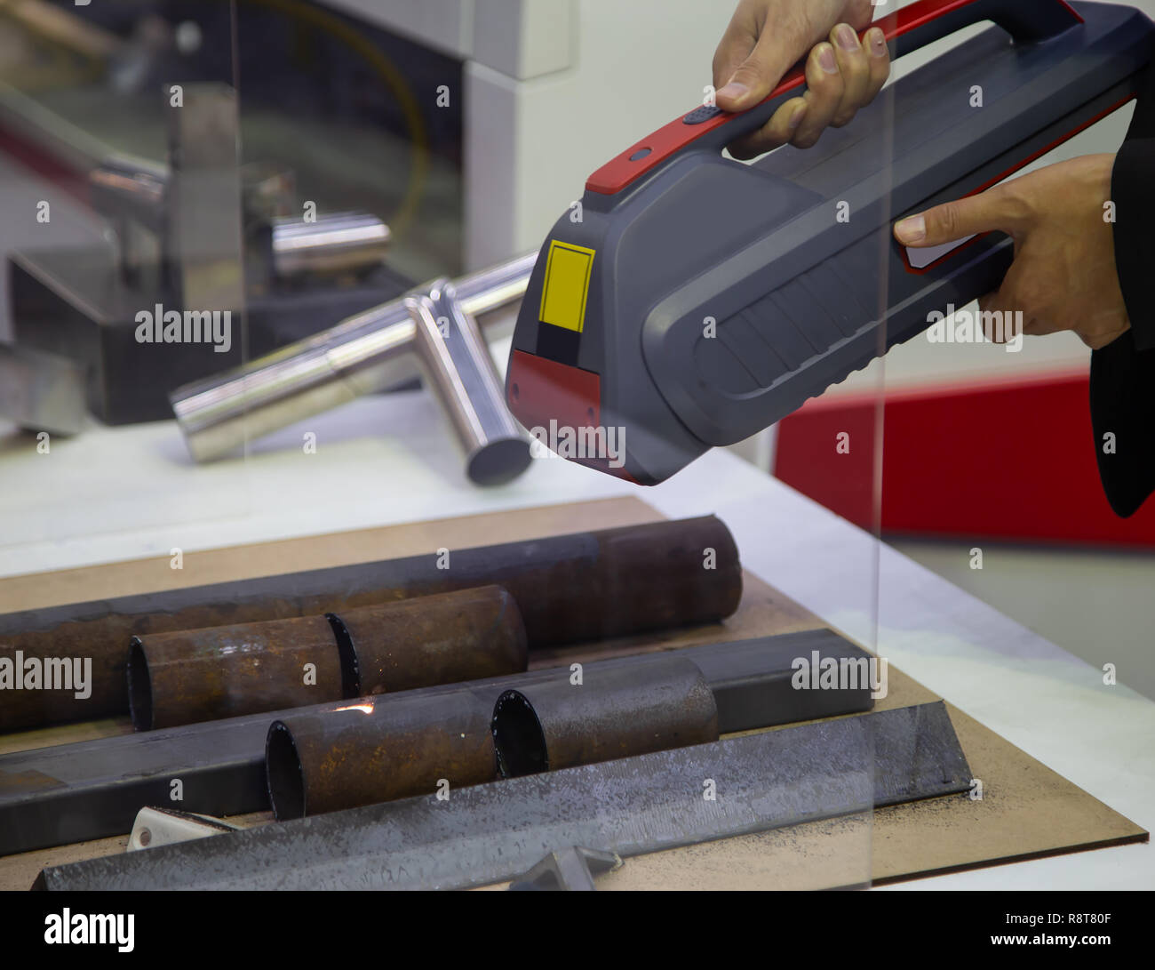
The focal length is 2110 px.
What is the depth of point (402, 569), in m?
1.347
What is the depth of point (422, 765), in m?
1.149
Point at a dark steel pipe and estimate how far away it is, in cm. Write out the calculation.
Location: (603, 716)
Opposite edges: (495, 736), (712, 697)
Apparent size = √((712 − 495)² + (736 − 697)²) = 220 px
True size ≈ 12.5 cm
Distance = focal length × true size ÷ apparent size = 2110 × 12.5 ÷ 220 = 119.9 cm
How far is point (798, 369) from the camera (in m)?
1.147
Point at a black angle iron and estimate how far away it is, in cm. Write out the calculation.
Location: (561, 812)
Opposite edges: (42, 888), (963, 757)
Apparent size = √((963 − 42)² + (888 − 757)²) = 930 px
True size ≈ 49.5 cm
Distance = focal length × true size ÷ apparent size = 2110 × 49.5 ÷ 930 = 112.3 cm
